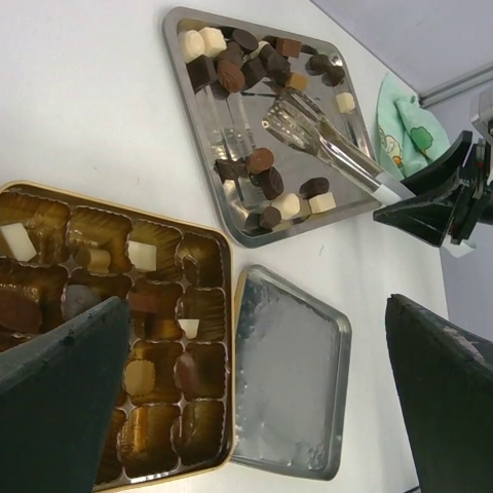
Say how far the tool tip is from the gold tin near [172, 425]. Round it. 20 centimetres.
By how much should the gripper move forward to bring its tips level with the cream-white cube near [13, 233]? Round it. 10 centimetres.
hmm, the silver metal tray near [292, 331]... left of my hand or right? Right.
